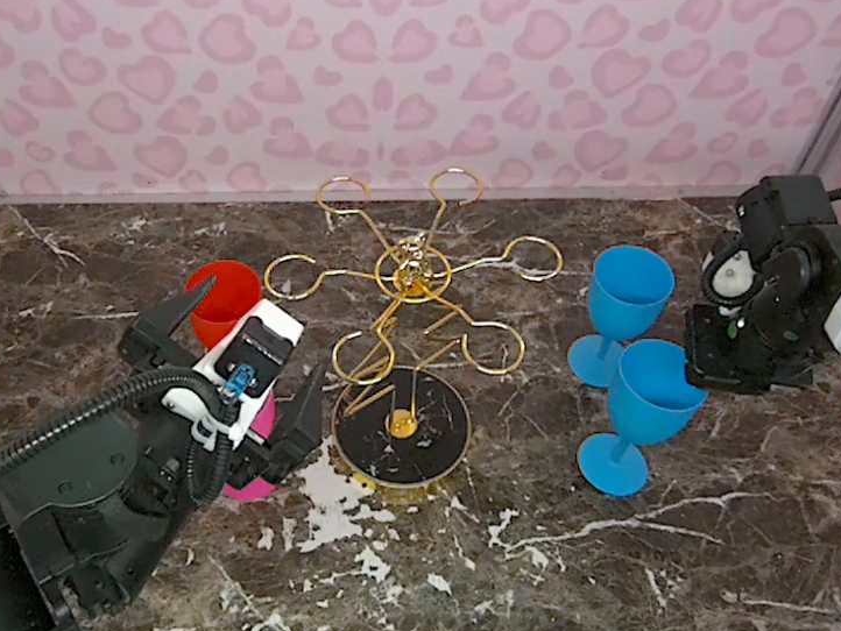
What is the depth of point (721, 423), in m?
1.003
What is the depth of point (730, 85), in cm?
112.9
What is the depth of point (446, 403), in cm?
99.7
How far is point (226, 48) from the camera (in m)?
1.085
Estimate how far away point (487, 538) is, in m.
0.915
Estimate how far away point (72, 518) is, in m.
0.410
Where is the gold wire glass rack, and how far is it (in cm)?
(396, 423), 96.7 cm
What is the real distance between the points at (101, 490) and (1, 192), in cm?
95.5
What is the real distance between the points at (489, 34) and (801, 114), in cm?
45.2
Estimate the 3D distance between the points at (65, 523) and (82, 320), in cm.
72.0
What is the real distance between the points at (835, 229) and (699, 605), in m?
0.460
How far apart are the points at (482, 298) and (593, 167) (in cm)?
28.5
